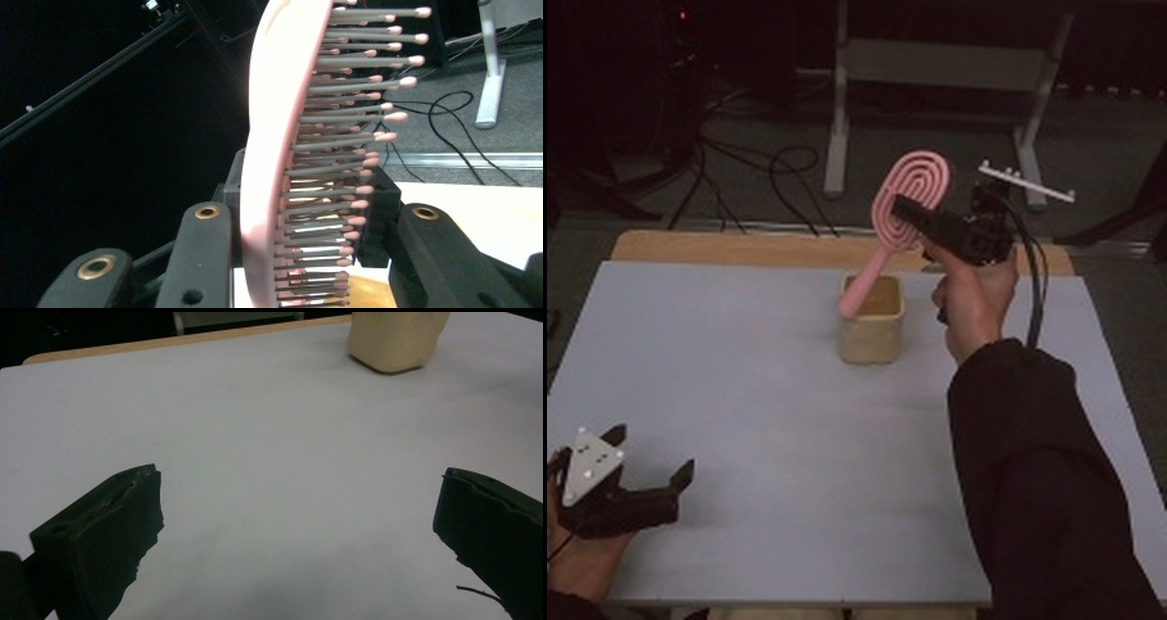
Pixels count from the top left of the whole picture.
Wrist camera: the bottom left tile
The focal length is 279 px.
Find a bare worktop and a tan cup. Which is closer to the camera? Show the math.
Bare worktop: at (267, 472), depth ≈ 20.4 cm
Tan cup: at (396, 340), depth ≈ 29.3 cm
Depths: 20.4 < 29.3
Closer: bare worktop
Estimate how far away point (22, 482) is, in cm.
19.3
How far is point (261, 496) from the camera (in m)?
0.187
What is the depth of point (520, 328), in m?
0.446
